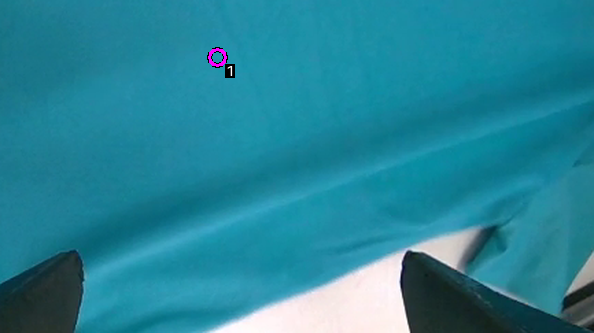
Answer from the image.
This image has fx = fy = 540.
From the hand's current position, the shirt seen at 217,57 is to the left.
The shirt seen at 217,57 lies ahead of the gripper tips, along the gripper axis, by 115 millimetres.
